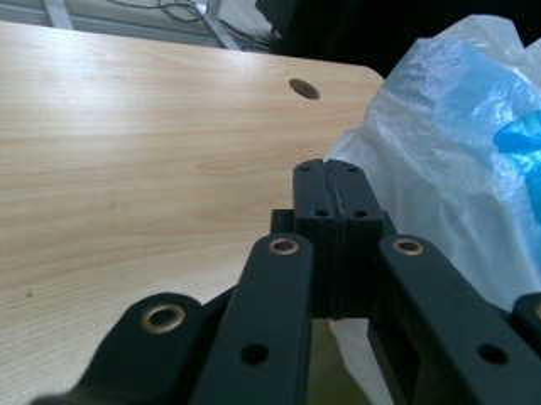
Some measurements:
Roughly how far is the spot at pixel column 97, row 232 from the spot at pixel column 308, row 139 in the actual scene? Use mm. No need to be exact. Answer in a sentence. -> The direct distance between the spot at pixel column 97, row 232 and the spot at pixel column 308, row 139 works out to 264 millimetres.
What is the distance between the camera and the spot at pixel column 308, row 139? Use mm. No need to be exact. Answer in a sentence. -> The depth of the spot at pixel column 308, row 139 is 441 millimetres.
Where along the depth axis is the spot at pixel column 17, row 378, counting from the camera? Use mm. No need to be exact. Answer in a sentence. -> The camera is separated from the spot at pixel column 17, row 378 by 189 millimetres.
Which is nearer in depth, the spot at pixel column 97, row 232 or the spot at pixel column 531, row 22? Answer in a sentence. -> Between the spot at pixel column 97, row 232 and the spot at pixel column 531, row 22, the one closer to the camera is the spot at pixel column 97, row 232.
How far away does the spot at pixel column 32, row 161 sit from the point where this was shot? Use mm. No need to be exact. Answer in a sentence. -> The spot at pixel column 32, row 161 appears at a camera distance of 276 millimetres.
